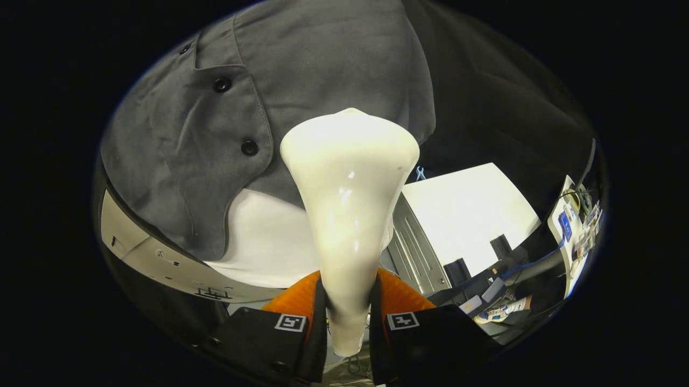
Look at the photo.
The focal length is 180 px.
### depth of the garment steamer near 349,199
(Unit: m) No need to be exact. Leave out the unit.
0.12

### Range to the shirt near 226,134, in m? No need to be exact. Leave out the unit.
0.12

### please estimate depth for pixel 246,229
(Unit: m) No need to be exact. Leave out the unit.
0.20

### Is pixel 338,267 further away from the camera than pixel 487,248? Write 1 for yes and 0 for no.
0

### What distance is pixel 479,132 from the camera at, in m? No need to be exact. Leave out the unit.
0.73

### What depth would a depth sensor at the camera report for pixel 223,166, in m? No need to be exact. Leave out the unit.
0.14

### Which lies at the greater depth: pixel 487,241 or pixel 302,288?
pixel 487,241

